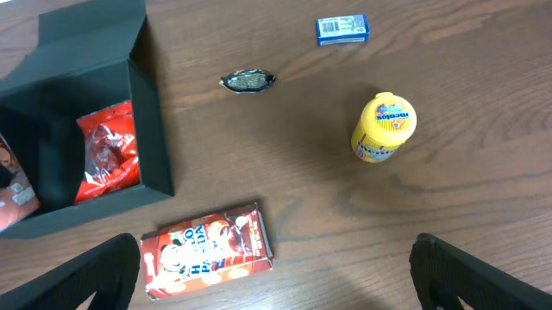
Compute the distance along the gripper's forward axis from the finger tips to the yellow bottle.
0.207 m
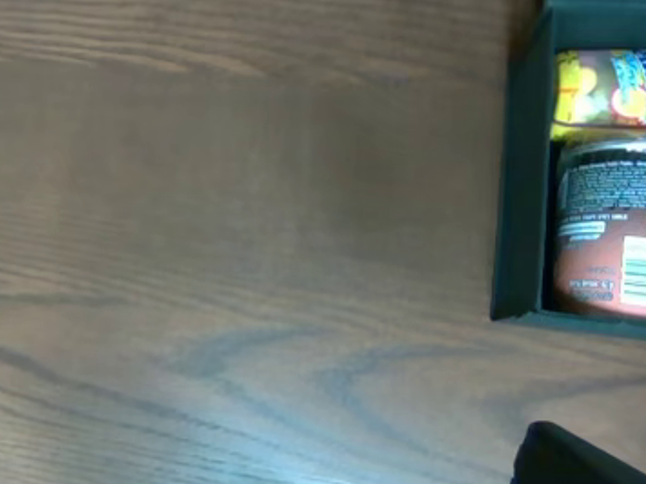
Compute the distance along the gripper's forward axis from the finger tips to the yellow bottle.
0.281 m
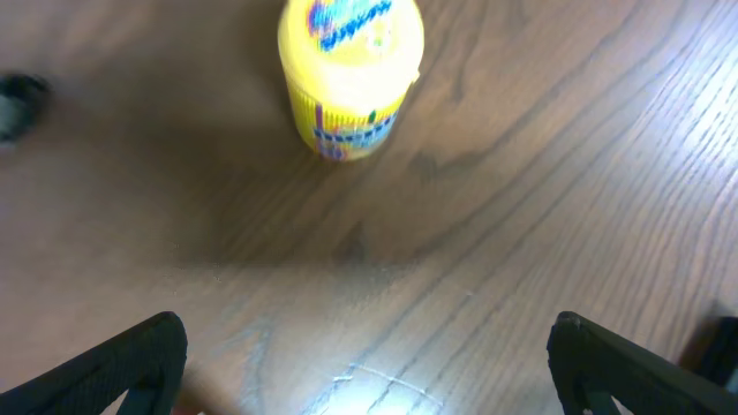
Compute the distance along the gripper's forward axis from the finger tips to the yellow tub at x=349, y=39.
0.077 m
